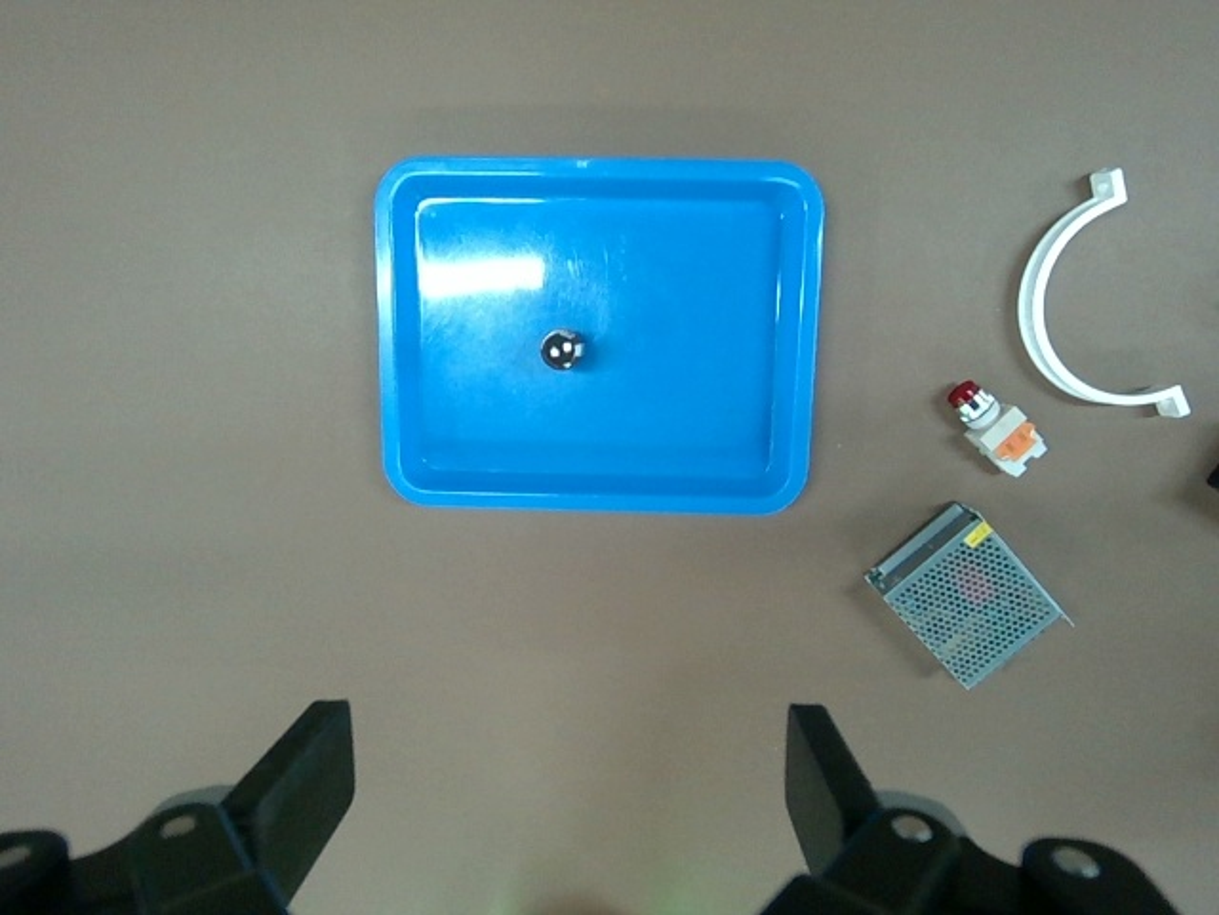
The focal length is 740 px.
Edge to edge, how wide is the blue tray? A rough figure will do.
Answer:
335 mm
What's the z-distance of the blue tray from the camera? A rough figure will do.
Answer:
The camera is 578 mm from the blue tray.
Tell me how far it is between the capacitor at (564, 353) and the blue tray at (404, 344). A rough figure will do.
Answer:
roughly 134 mm
